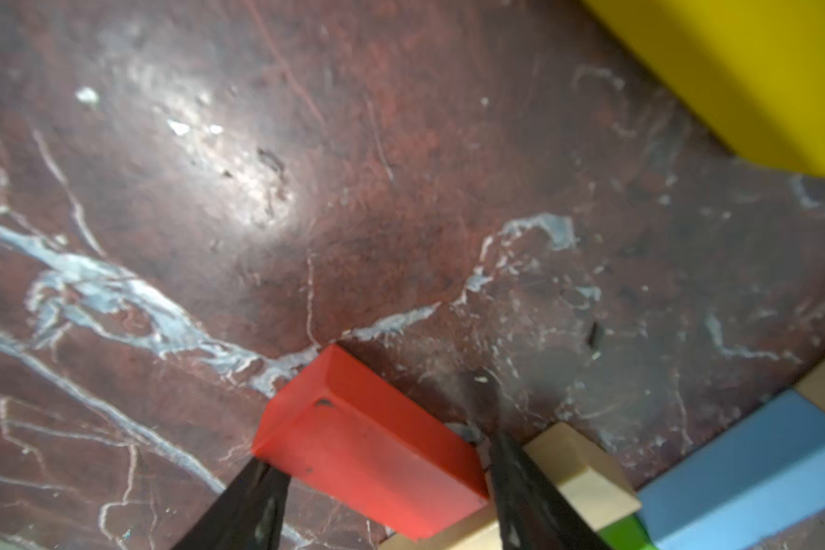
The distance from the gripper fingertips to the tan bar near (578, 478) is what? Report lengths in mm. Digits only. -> 51
